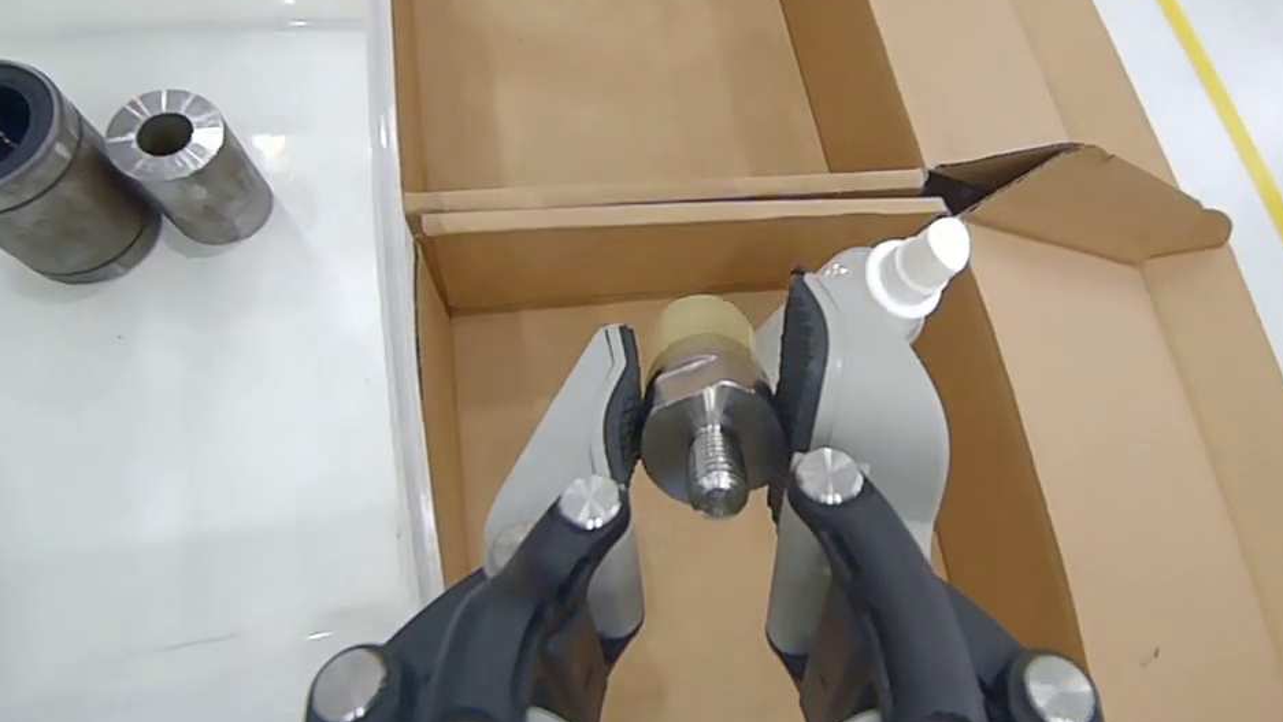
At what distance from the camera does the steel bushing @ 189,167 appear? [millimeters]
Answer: 223
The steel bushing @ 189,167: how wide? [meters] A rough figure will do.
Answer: 0.04
